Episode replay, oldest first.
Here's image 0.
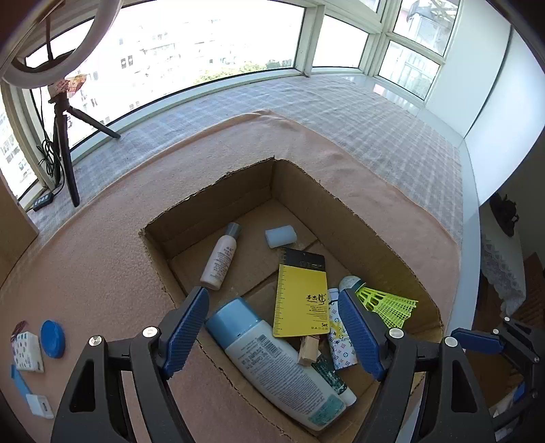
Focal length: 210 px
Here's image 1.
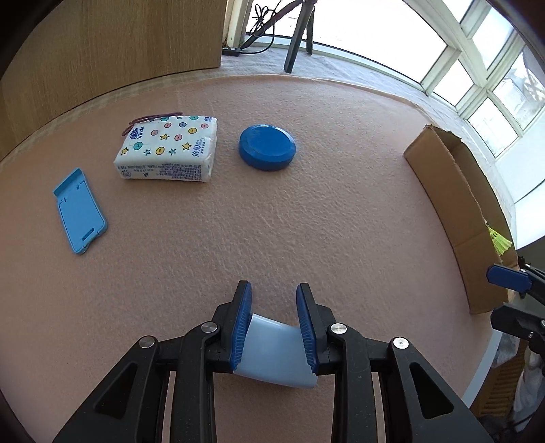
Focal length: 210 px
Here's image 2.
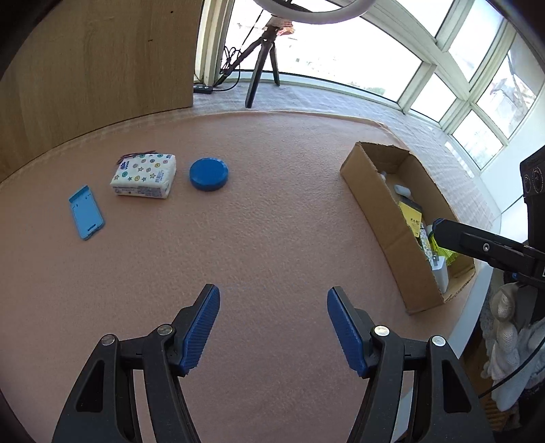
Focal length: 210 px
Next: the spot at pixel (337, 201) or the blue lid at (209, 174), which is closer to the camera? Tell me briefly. Looks like the blue lid at (209, 174).
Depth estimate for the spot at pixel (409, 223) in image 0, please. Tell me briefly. 288 mm, roughly.
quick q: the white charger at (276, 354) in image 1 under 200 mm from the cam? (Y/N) Y
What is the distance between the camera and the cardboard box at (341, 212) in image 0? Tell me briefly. Roughly 201 mm.
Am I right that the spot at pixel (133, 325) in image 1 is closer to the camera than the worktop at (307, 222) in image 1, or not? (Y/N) Y
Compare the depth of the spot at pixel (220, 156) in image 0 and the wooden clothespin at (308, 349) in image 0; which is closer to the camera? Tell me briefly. The wooden clothespin at (308, 349) in image 0, I think.
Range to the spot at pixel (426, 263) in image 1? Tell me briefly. The spot at pixel (426, 263) in image 1 sits about 175 mm away.
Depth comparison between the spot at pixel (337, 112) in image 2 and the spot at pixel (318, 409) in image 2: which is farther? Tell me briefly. Probably the spot at pixel (337, 112) in image 2.
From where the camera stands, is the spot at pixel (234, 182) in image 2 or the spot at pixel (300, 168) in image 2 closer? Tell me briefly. Looks like the spot at pixel (234, 182) in image 2.
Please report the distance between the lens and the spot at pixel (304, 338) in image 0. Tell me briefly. That's 159 mm.
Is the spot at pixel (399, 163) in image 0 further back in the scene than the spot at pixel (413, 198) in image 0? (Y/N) Y
